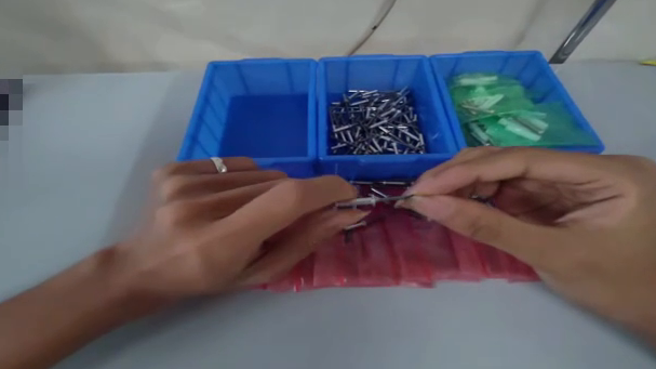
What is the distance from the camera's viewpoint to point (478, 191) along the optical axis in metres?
0.191

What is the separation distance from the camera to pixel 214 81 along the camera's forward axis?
0.974 ft

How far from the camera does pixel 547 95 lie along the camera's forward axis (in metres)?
0.279

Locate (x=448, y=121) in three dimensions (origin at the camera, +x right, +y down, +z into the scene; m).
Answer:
(0.090, -0.063, 0.253)

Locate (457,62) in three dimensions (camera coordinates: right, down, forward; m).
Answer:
(0.116, -0.145, 0.302)

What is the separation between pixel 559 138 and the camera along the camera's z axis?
0.807ft

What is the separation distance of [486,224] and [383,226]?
0.108 meters

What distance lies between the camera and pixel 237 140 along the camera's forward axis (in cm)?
33.1

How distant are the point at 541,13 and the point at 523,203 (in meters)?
0.372

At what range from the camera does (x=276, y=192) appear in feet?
0.418

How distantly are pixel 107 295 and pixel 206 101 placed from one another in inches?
7.65

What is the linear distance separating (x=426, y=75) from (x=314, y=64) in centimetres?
9.8

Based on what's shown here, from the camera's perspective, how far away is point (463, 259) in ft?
0.726

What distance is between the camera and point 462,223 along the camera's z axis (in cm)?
14.4

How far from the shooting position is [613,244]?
131mm

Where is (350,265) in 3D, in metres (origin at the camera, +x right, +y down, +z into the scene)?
(0.015, 0.069, 0.221)
